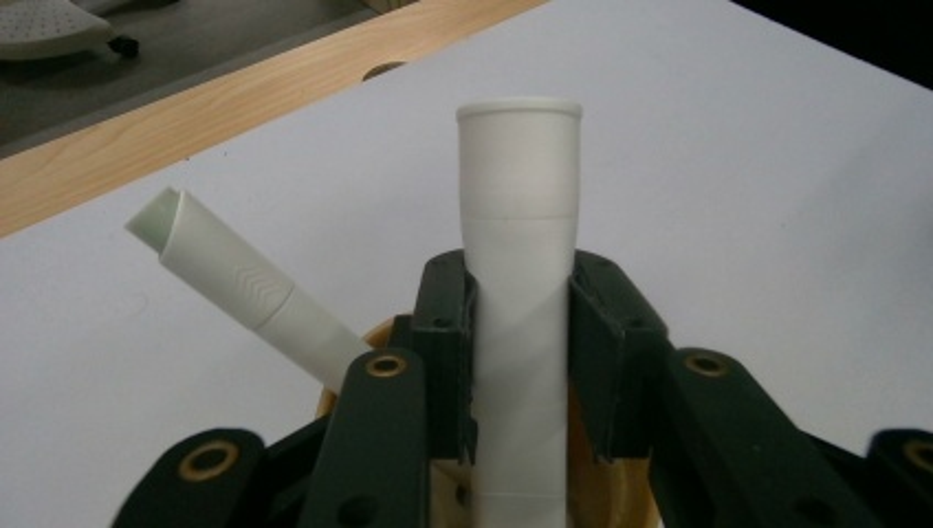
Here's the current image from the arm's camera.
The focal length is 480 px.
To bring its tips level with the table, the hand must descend 8.7 cm.
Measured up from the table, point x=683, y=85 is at 0.0 cm.
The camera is 18.3 cm above the table.
